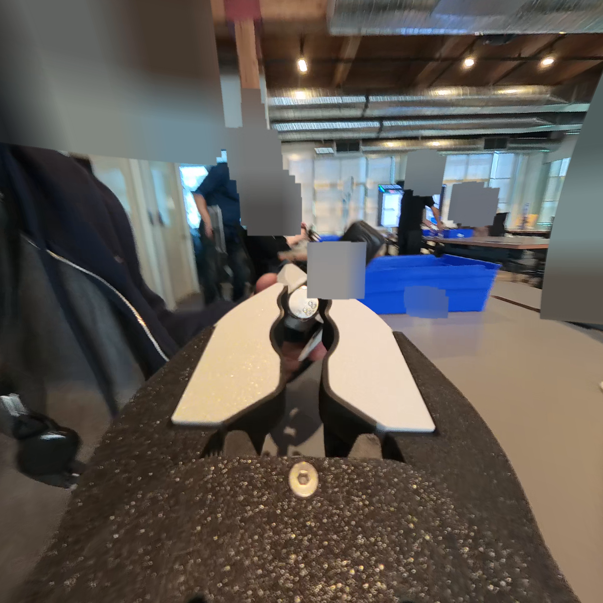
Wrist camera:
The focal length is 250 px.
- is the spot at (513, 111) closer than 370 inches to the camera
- Yes.
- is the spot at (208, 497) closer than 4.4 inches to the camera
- Yes.
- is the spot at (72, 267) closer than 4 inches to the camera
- No.
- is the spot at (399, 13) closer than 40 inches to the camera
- No.
